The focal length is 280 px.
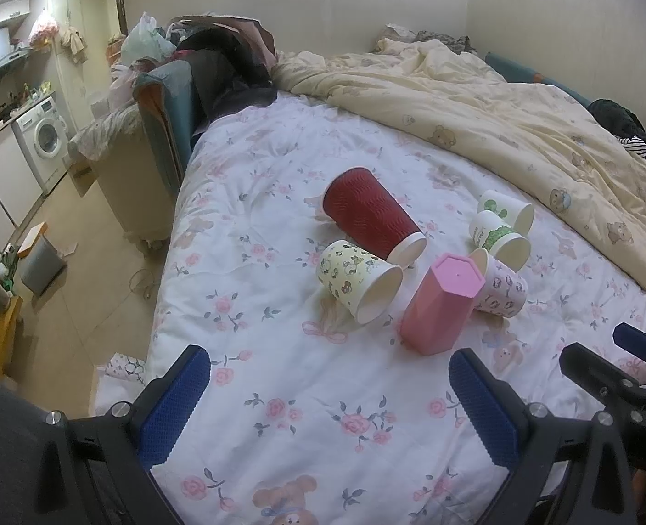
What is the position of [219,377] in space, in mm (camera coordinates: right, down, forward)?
(-98, 107, 237)

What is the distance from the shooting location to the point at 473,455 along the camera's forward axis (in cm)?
17.9

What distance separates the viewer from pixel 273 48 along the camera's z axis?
996mm

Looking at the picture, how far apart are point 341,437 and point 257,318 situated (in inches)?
5.92

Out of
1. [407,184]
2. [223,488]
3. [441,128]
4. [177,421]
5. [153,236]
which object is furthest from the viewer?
[153,236]

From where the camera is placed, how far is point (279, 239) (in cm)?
36.9

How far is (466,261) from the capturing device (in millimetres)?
234

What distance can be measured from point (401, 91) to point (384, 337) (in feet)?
2.078

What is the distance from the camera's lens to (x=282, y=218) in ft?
1.307

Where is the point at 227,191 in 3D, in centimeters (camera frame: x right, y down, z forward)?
(-15.9, -11.8, 44.5)

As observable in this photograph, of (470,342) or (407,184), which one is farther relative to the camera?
(407,184)

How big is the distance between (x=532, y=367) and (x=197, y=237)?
0.443 metres

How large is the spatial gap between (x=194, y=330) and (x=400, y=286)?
237 millimetres

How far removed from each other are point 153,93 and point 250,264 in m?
0.393

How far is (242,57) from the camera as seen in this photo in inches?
35.14

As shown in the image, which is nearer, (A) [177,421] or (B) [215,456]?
(A) [177,421]

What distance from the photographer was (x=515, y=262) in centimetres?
31.8

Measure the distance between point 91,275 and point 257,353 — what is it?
3.857 feet

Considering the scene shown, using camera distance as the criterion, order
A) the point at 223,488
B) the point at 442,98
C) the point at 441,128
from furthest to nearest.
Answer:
the point at 442,98, the point at 441,128, the point at 223,488

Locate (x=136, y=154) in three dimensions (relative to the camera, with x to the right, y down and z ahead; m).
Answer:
(-0.520, -0.304, 0.621)

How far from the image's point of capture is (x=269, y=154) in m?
0.531

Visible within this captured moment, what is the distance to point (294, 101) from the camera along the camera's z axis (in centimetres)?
77.7

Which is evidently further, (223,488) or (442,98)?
(442,98)
